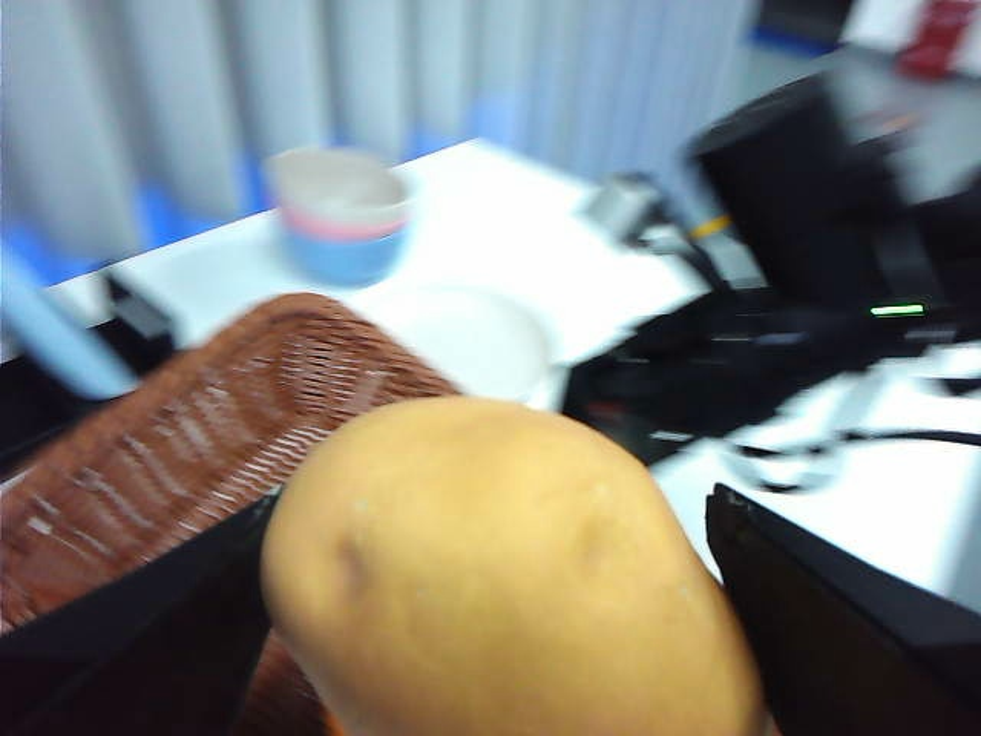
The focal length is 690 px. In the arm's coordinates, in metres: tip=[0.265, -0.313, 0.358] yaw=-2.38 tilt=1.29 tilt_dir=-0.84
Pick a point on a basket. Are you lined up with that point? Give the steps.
Basket: pixel (223, 422)
Spot straight below the gripper: (501, 509)
Error right in the picture ~ -0.146 m
Error up in the picture ~ 0.215 m
Picture right, in the arm's axes = (cos(yaw), sin(yaw)) = (cos(-2.38), sin(-2.38)) = (-0.724, -0.690)
Picture up, in the arm's axes = (-sin(yaw), cos(yaw)) = (0.690, -0.724)
Move = error right * picture right + error up * picture up = -0.146 * (-0.724, -0.690) + 0.215 * (0.690, -0.724) = (0.254, -0.055) m
Target = tip + move = (0.265, -0.313) + (0.254, -0.055) = (0.519, -0.368) m
Distance to move = sqrt(0.254**2 + (-0.055)**2) = 0.260 m
Lined up (within 0.02 m)? 0.260 >= 0.02, so no
